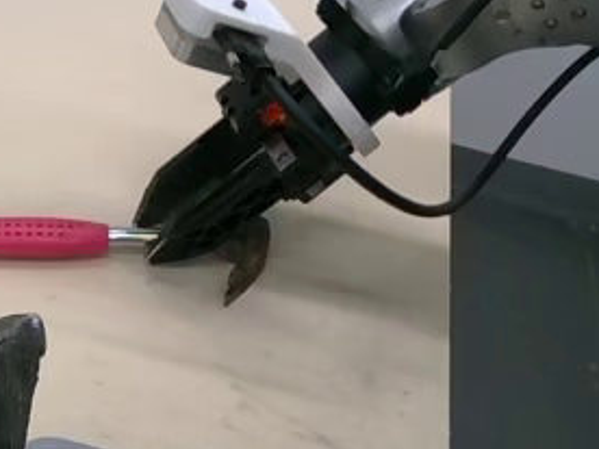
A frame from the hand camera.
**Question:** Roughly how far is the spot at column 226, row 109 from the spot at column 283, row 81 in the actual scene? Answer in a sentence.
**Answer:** The spot at column 226, row 109 and the spot at column 283, row 81 sit about 28 millimeters from each other.

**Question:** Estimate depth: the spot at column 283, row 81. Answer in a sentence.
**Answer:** Looking through the camera, the spot at column 283, row 81 is about 349 millimeters away.

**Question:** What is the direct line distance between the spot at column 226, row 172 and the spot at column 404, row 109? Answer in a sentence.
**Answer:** In the real scene, the spot at column 226, row 172 and the spot at column 404, row 109 are separated by 83 millimeters, point to point.

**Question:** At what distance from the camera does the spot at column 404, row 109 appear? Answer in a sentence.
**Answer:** The distance from the camera to the spot at column 404, row 109 is 379 millimeters.

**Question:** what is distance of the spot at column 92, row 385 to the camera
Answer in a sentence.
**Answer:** The camera sees the spot at column 92, row 385 at a depth of 331 millimeters.

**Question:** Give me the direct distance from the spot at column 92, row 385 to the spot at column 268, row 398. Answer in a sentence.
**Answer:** A string stretched from the spot at column 92, row 385 to the spot at column 268, row 398 would measure 70 millimeters.

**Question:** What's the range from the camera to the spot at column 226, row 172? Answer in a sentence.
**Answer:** The distance from the camera to the spot at column 226, row 172 is 372 millimeters.

